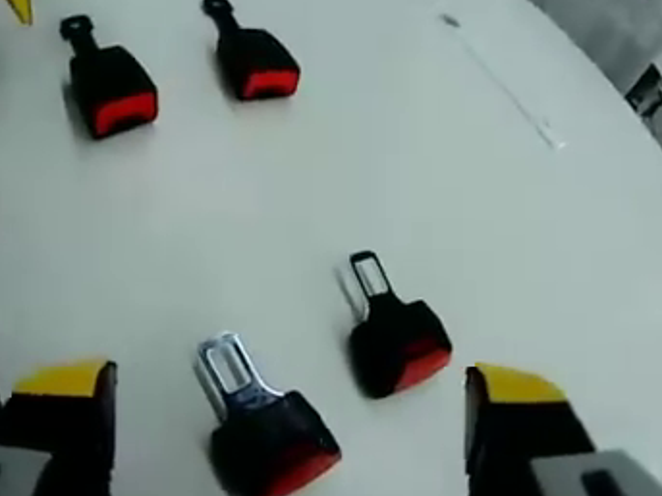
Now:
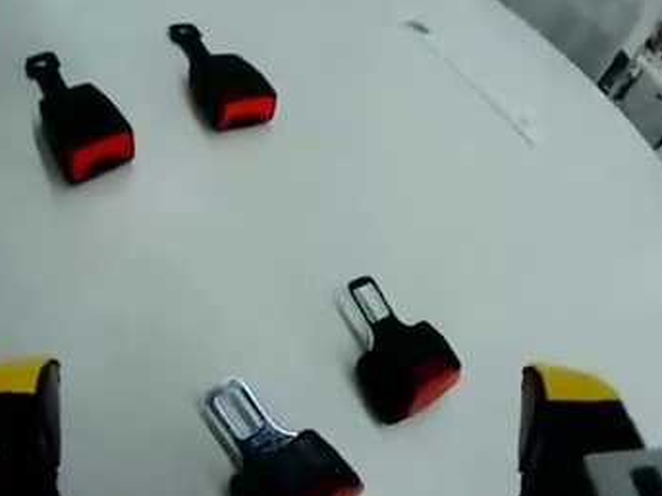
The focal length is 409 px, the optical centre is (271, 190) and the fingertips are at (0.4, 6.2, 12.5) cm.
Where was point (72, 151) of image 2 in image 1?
[98, 108]
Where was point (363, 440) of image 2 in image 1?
[348, 410]
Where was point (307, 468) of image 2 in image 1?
[289, 429]
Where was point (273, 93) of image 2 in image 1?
[296, 69]
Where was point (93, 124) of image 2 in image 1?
[120, 84]
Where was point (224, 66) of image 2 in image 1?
[253, 40]
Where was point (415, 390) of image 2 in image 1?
[404, 367]
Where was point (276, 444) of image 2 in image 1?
[261, 401]
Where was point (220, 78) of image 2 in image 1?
[248, 51]
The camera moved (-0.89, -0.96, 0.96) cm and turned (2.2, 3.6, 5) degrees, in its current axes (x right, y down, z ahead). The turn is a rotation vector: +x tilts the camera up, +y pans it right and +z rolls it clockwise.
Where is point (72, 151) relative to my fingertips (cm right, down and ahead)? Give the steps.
Same point in image 1: (98, 108)
Lens distortion: too large to triangulate
Estimated depth ≈ 22.2 cm
Right of the camera ≈ -11.8 cm
Down from the camera ≈ -2.3 cm
Offset = (right, down, depth) - fingertips = (-11.8, -2.3, 22.2) - (0.4, 6.2, 12.5) = (-12.2, -8.5, 9.7) cm
Between the fingers? no
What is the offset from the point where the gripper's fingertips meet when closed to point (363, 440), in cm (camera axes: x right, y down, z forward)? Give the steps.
Same point in image 1: (348, 410)
Lens distortion: too large to triangulate
Estimated depth ≈ 18.8 cm
Right of the camera ≈ 5.0 cm
Down from the camera ≈ 13.6 cm
Offset = (right, down, depth) - fingertips = (5.0, 13.6, 18.8) - (0.4, 6.2, 12.5) = (4.6, 7.4, 6.3) cm
Between the fingers? no
